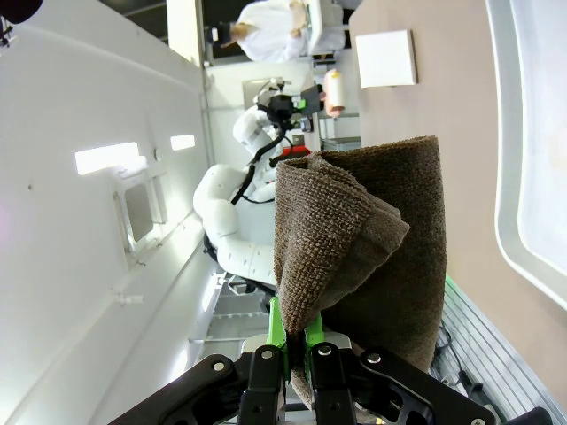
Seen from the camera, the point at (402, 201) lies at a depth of twelve centimetres.
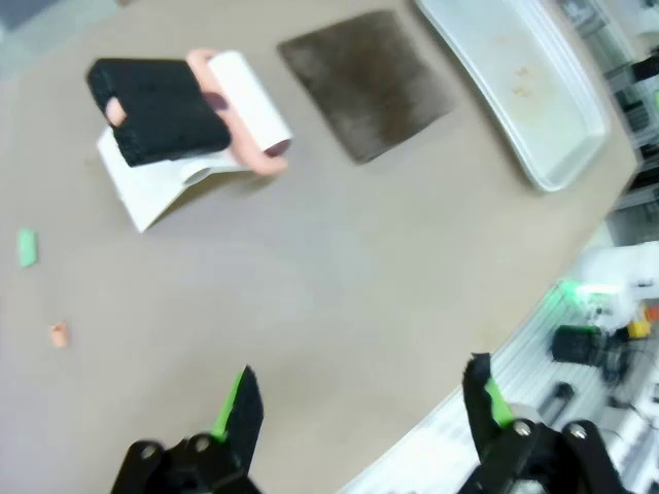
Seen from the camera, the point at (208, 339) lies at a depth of thirty-three centimetres.
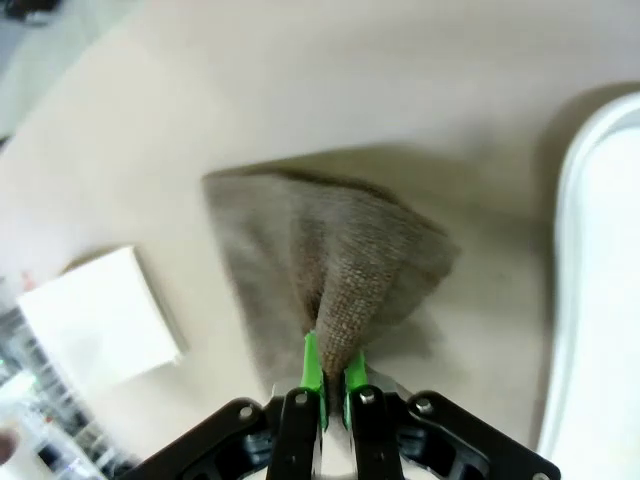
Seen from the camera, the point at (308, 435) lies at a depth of eight centimetres.
